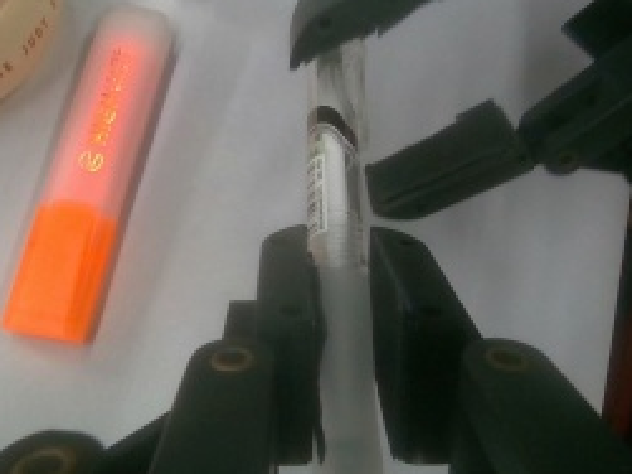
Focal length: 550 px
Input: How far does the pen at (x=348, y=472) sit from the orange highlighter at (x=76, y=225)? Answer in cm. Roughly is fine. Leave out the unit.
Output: 12
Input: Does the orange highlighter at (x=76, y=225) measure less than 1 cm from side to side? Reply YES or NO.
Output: NO
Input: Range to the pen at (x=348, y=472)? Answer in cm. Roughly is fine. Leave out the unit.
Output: 8
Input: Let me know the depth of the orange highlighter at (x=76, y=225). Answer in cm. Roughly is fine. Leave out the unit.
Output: 17
